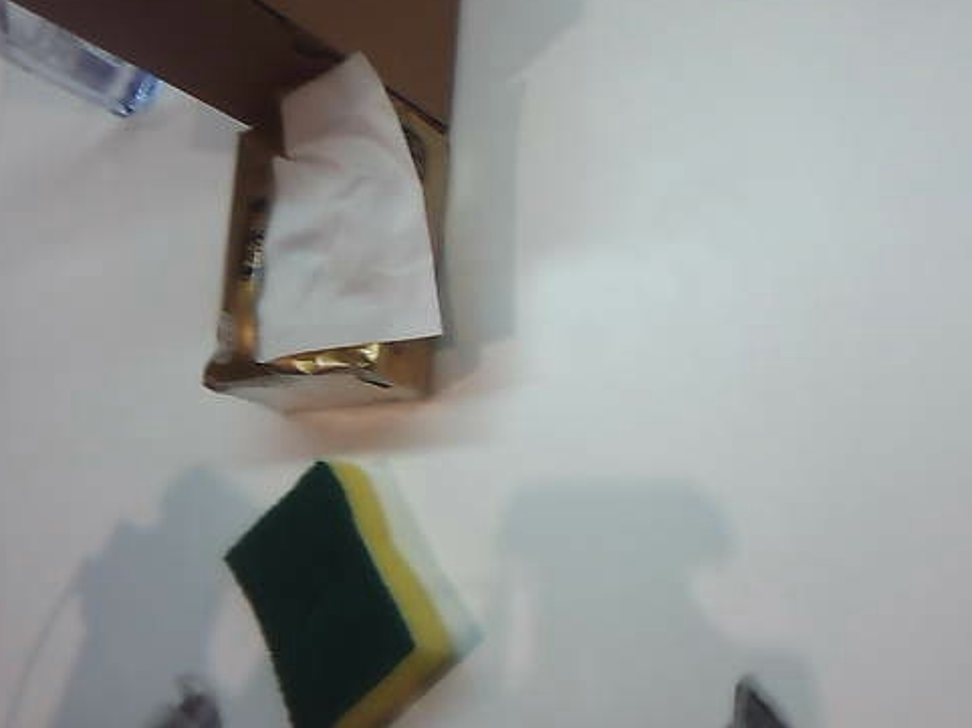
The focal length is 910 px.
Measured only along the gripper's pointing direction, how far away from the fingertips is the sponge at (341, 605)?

20.9 centimeters

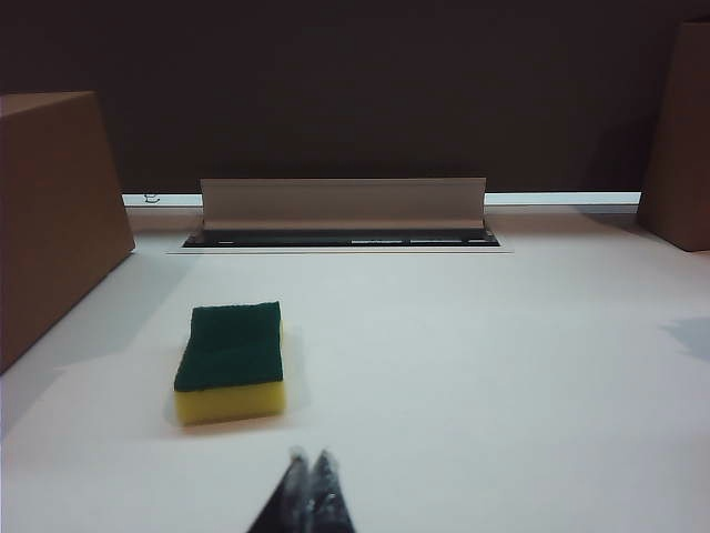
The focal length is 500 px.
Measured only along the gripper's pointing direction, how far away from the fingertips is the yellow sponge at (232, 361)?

19.7 centimeters

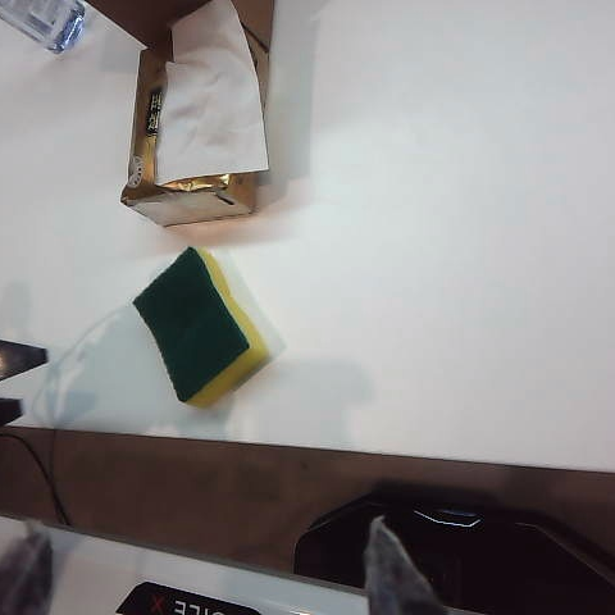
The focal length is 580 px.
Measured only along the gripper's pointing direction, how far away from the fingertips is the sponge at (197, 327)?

29.5 centimeters

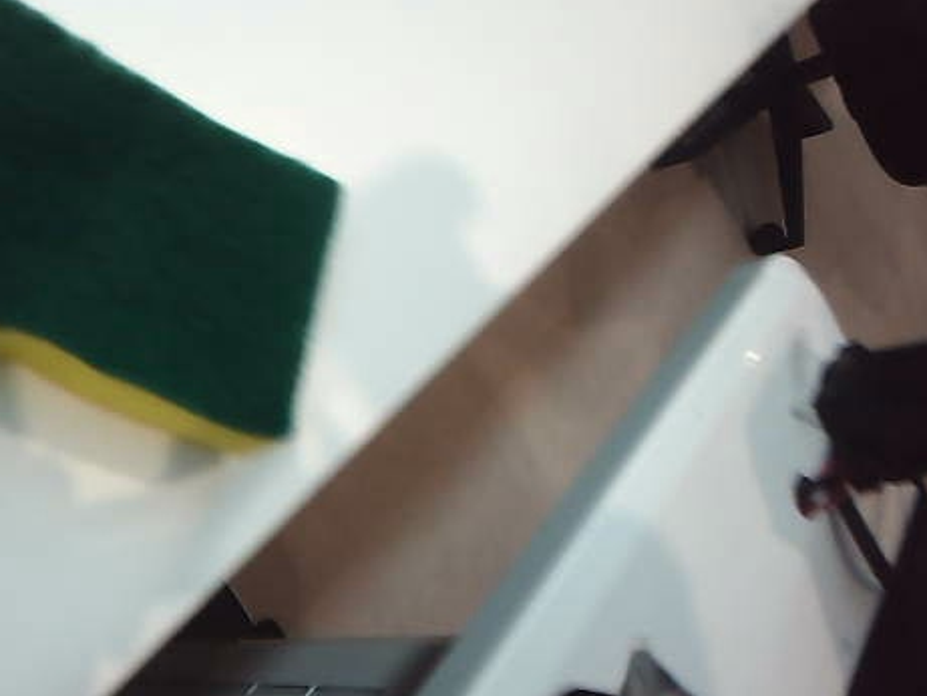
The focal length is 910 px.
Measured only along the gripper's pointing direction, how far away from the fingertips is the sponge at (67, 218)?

10.6 centimeters

